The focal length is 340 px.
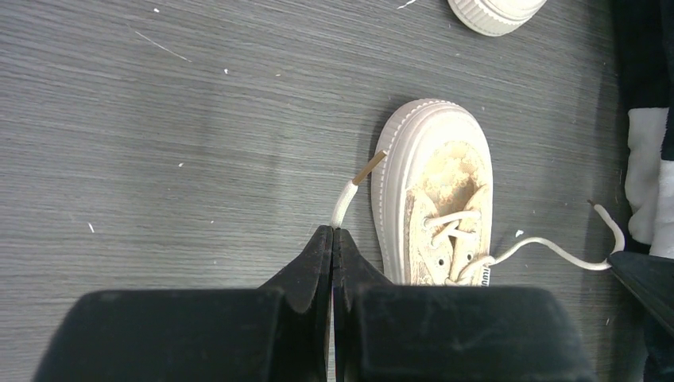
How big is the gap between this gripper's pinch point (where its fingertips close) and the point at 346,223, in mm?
133

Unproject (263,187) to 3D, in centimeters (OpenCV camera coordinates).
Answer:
(-5.5, -0.4, 25.7)

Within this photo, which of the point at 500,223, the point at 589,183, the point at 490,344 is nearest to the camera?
the point at 490,344

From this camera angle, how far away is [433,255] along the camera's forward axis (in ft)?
0.82

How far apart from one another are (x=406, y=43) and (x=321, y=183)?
0.444ft

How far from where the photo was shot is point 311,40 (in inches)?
10.12

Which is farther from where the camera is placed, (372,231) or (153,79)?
(372,231)

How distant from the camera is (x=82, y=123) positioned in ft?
0.71

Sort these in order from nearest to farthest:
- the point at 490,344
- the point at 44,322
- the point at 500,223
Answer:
the point at 490,344 < the point at 44,322 < the point at 500,223

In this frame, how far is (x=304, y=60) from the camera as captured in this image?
0.844 feet

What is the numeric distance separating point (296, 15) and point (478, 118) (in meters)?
0.18

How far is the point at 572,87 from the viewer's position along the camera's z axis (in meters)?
0.35

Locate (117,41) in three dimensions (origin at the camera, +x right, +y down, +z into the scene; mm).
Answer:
(-141, -97, 218)

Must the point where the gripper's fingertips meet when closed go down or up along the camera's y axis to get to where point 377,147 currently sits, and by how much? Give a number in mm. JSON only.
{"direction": "up", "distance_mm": 54}

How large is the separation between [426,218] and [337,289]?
17.9 cm

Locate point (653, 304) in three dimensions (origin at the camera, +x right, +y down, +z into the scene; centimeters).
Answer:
(22.0, 7.7, 23.6)

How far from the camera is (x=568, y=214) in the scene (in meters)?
0.36

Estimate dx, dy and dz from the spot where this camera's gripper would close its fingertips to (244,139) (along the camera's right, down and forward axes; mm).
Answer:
(-65, -57, 100)

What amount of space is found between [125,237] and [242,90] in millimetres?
129

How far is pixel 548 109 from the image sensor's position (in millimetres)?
338

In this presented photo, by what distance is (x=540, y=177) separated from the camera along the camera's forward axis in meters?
0.34

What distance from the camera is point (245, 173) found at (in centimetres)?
25.2

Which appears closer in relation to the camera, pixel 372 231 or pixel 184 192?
pixel 184 192

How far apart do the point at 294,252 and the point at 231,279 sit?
2.00 inches

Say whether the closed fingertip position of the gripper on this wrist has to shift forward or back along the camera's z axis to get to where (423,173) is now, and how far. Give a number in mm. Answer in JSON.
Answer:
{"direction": "forward", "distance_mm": 97}

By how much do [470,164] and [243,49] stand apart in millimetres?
186
